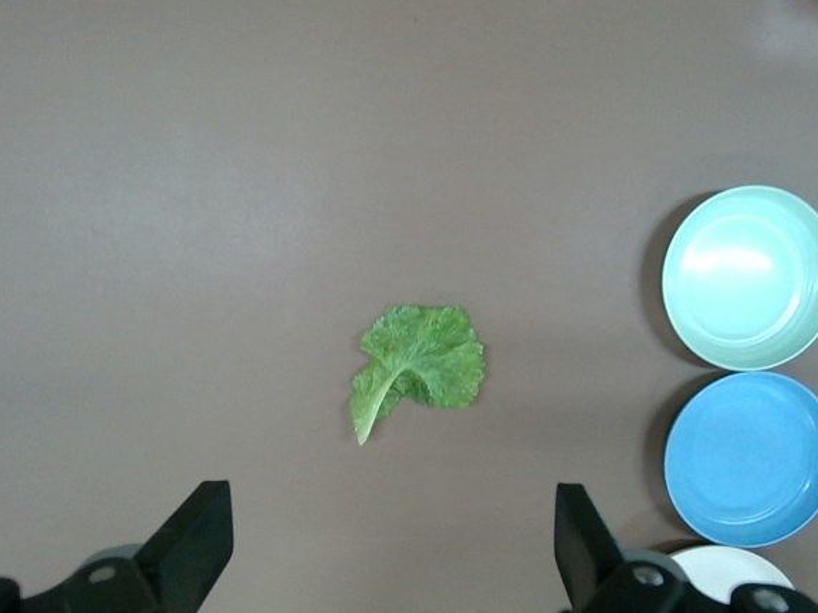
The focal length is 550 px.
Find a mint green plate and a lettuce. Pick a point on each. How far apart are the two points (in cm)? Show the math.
Mint green plate: at (750, 277), depth ≈ 60.3 cm
Lettuce: at (416, 365), depth ≈ 58.0 cm
Offset in the image plane ≈ 38.0 cm
Depth offset = 60.3 - 58.0 = 2.3 cm
Distance = √(offset in the image plane² + depth offset²) = √(38.0² + 2.3²) = 38.1 cm
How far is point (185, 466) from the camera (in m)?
0.58
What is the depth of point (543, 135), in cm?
58.9
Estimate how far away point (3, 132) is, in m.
0.55
